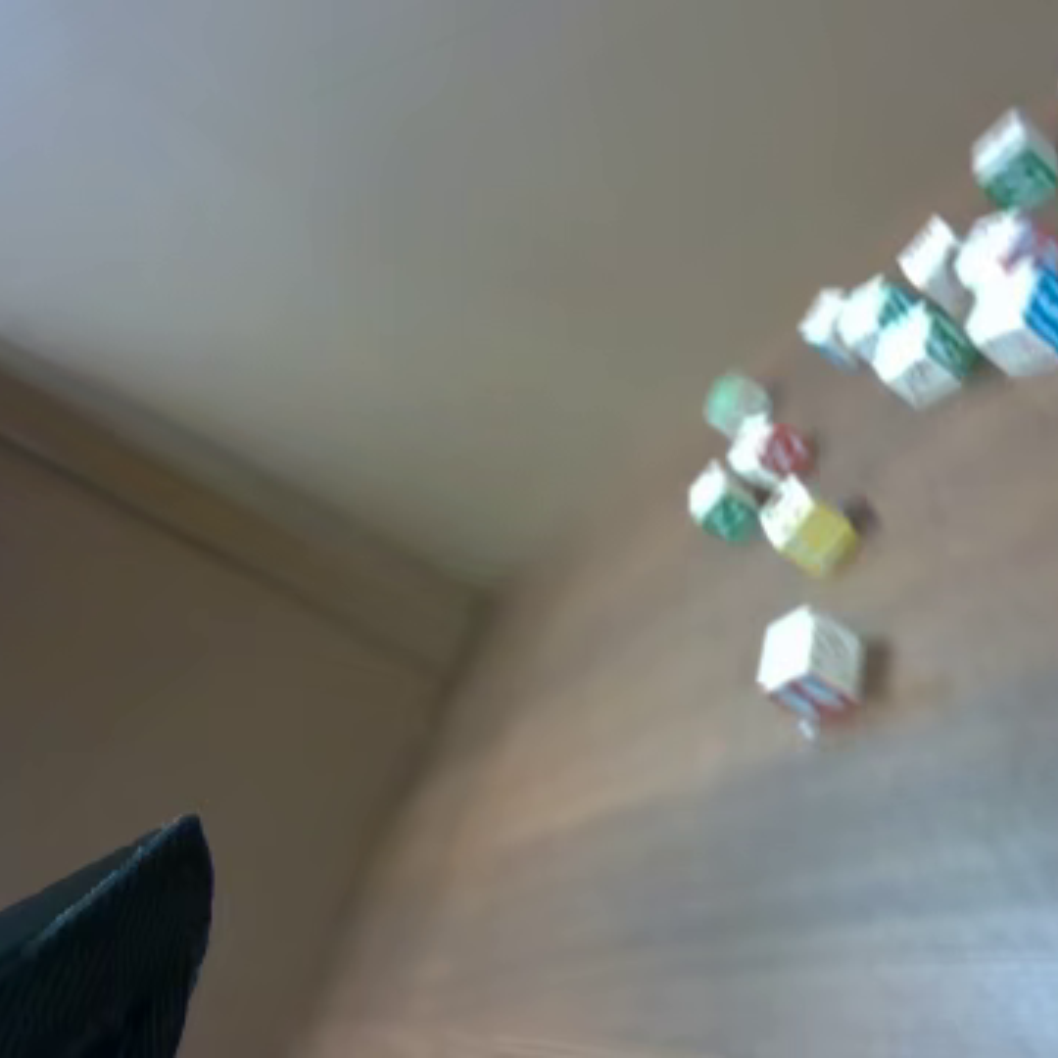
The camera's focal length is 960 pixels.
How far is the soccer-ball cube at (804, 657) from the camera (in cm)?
40.2
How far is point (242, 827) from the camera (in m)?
0.932
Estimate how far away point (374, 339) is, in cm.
85.0
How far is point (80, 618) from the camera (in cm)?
92.3
